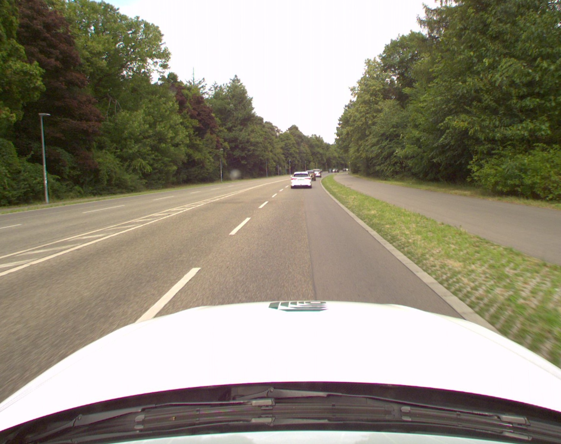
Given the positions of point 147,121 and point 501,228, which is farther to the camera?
point 147,121

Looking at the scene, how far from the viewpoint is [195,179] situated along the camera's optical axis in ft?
162

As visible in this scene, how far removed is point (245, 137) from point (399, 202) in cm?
5416

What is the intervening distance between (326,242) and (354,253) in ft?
3.46

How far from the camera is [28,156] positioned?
2509 centimetres

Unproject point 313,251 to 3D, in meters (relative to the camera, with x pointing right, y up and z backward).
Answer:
(0.62, -0.52, -6.74)

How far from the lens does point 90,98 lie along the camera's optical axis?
1045 inches

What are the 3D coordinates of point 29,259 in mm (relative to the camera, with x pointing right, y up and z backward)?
(-4599, -630, -6770)

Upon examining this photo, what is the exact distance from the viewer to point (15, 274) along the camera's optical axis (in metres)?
5.76

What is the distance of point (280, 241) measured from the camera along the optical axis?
7718 mm

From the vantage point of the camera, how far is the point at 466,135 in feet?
55.1

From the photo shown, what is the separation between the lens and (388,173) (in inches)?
1417

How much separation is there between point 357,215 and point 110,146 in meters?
27.8

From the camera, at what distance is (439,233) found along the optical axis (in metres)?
7.54

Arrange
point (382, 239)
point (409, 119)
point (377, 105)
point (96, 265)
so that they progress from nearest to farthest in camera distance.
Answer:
point (96, 265) → point (382, 239) → point (409, 119) → point (377, 105)

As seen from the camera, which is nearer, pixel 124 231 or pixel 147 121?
pixel 124 231

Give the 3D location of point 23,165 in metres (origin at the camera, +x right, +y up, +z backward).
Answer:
(-15.17, 3.34, -21.02)

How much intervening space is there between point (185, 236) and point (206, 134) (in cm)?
5284

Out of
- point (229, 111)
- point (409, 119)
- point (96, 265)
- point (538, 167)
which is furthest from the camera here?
point (229, 111)

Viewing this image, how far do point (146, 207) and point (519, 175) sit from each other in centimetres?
1532

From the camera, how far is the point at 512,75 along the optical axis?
12.8 m

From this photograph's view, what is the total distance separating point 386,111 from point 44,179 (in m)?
31.1
